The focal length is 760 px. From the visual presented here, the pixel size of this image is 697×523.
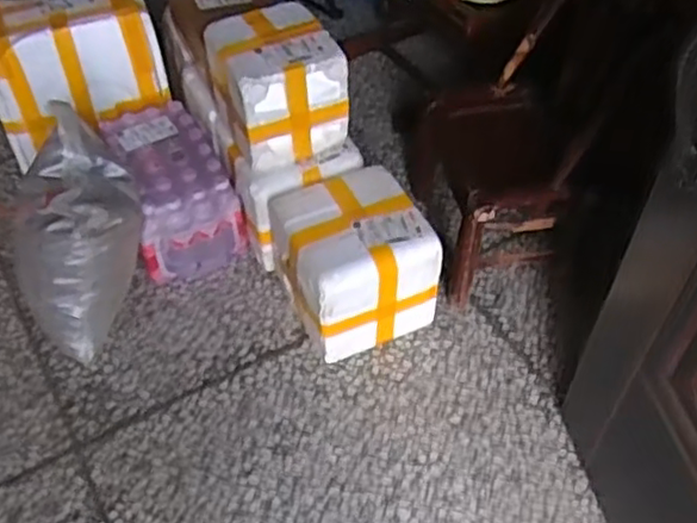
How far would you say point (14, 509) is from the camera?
136.8 cm

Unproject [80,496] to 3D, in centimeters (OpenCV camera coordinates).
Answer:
(-48.7, 42.6, 138.3)

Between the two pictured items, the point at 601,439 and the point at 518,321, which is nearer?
the point at 601,439

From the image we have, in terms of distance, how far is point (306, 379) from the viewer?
1.536m

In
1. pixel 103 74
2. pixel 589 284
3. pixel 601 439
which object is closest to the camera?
pixel 601 439

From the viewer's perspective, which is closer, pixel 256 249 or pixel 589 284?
pixel 589 284

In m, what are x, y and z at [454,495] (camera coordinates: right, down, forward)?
(0.195, 0.428, 1.388)

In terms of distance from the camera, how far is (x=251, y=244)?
1.697m

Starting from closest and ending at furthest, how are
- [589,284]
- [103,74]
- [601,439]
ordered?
[601,439]
[589,284]
[103,74]

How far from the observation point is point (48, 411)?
147.7 centimetres

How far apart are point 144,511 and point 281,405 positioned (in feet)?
1.036

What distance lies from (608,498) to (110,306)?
3.387 ft

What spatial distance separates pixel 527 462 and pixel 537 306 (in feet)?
1.216

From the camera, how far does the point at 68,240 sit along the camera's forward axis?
1.421 m

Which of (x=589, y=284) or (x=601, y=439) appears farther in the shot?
(x=589, y=284)

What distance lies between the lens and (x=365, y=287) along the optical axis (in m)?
1.411

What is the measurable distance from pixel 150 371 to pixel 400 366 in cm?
50.9

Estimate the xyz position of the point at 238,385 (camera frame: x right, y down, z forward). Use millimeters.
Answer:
(-220, 249, 1528)

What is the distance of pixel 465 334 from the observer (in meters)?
1.594

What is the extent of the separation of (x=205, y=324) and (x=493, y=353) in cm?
60.9

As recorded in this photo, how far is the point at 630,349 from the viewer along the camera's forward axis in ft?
3.787

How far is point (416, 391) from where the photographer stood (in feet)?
4.983

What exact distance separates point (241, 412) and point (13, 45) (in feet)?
2.823
